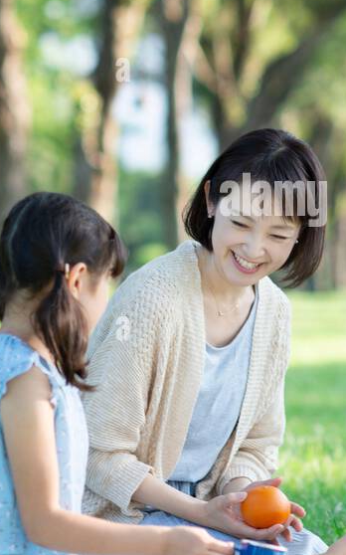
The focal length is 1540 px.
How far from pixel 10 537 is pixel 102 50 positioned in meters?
21.3

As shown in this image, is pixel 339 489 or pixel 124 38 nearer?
pixel 339 489

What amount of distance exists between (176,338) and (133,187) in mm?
72905

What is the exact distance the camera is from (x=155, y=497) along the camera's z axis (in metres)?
4.95

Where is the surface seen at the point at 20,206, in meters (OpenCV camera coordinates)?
(-0.40, -0.19, 4.12)

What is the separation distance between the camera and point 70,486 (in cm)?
421

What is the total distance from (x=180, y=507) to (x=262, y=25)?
29626mm

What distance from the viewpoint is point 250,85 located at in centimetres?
3329

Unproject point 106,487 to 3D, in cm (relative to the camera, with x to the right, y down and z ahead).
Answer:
(-21, 67, 498)

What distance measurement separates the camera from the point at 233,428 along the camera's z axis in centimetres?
540

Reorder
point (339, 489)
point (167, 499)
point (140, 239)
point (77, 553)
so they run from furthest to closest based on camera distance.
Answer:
point (140, 239) > point (339, 489) > point (167, 499) > point (77, 553)

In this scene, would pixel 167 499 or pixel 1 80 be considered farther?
pixel 1 80

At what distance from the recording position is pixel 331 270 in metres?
47.9

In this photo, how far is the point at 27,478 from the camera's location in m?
3.96

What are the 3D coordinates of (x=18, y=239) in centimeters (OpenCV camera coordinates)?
(-40, -10, 405)

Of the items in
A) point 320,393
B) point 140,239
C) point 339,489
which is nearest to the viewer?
point 339,489

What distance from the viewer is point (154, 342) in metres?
5.08

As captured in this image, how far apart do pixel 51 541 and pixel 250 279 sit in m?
1.39

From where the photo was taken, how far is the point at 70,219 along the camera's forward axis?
13.2ft

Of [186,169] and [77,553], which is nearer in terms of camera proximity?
[77,553]

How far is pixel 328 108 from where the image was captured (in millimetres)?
32726

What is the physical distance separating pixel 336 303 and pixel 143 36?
886 cm

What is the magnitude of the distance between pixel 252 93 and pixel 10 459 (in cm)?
2808
